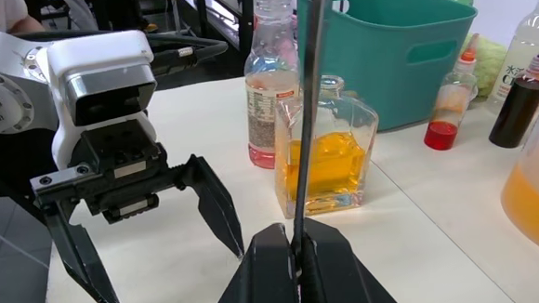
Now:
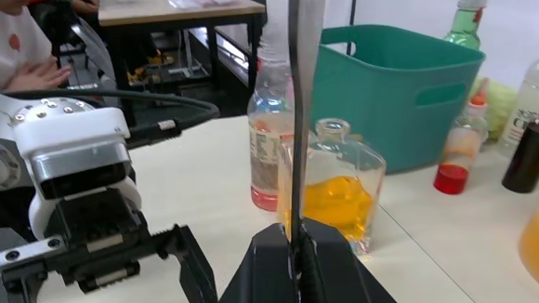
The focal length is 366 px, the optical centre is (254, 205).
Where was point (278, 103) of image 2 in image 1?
[274, 61]
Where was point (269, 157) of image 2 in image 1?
[267, 115]
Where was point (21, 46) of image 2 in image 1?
[0, 6]
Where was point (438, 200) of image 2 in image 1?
[427, 155]
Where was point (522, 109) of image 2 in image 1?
[511, 65]
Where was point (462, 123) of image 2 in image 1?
[452, 79]
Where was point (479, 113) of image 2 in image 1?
[469, 69]
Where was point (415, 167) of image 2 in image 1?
[407, 125]
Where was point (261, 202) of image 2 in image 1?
[259, 160]
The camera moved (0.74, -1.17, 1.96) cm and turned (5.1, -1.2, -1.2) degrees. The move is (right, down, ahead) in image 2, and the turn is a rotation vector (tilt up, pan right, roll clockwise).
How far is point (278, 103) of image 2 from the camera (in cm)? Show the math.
Same point in image 1: (274, 61)
Lens distortion: small
With the camera's turn undone = (274, 61) rotated by (-5.1, 1.2, 1.2) degrees = (284, 98)
Parallax in x = 284 − 278 = 6 px, too small to triangulate
Depth ≈ 37.9 cm
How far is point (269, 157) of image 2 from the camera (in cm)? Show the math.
Same point in image 1: (267, 115)
Lens distortion: small
With the camera's turn undone = (267, 115) rotated by (-5.1, 1.2, 1.2) degrees = (276, 149)
Parallax in y = 149 − 157 = -8 px, too small to triangulate
Depth ≈ 40.4 cm
